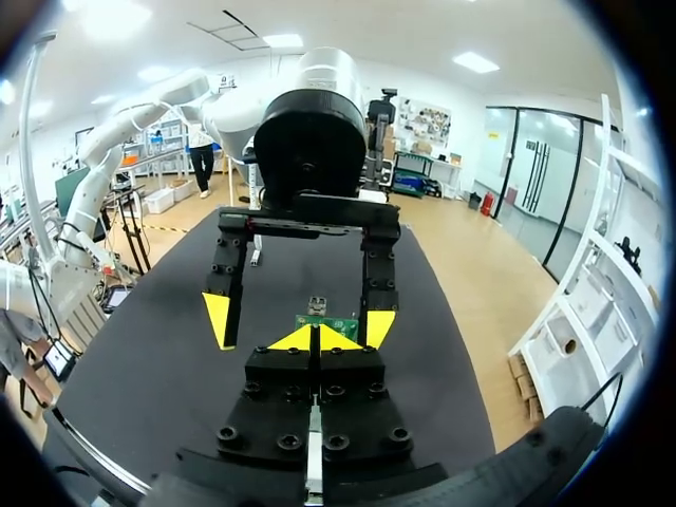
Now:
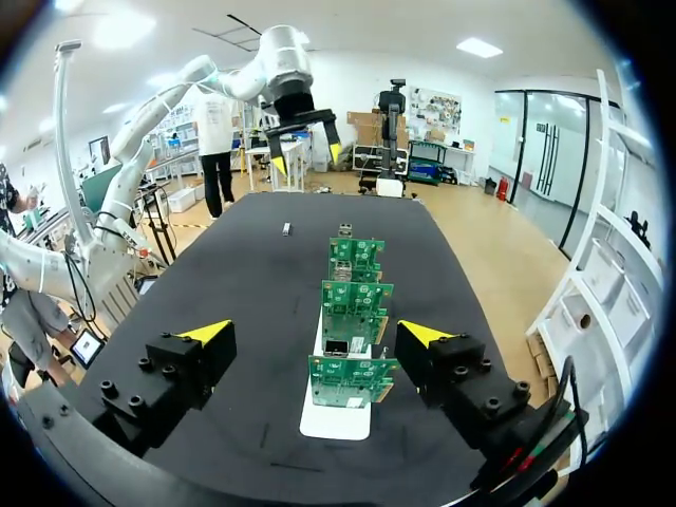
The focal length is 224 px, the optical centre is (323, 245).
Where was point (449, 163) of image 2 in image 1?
[434, 176]
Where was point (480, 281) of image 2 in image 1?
[461, 300]
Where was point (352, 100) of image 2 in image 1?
hidden
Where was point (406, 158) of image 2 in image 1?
[390, 170]
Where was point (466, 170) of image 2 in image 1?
[451, 184]
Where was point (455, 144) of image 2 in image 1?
[442, 157]
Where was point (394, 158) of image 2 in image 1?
[379, 170]
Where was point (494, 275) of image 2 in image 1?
[477, 294]
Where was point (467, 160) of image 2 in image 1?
[452, 173]
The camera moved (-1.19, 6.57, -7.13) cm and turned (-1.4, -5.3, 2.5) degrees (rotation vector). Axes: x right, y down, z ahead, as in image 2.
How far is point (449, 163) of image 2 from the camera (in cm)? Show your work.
In image 1: (434, 176)
Lens distortion: too large to triangulate
Depth ≈ 389.0 cm
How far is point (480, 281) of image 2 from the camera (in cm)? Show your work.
In image 1: (461, 300)
Lens distortion: too large to triangulate
Depth ≈ 145.5 cm
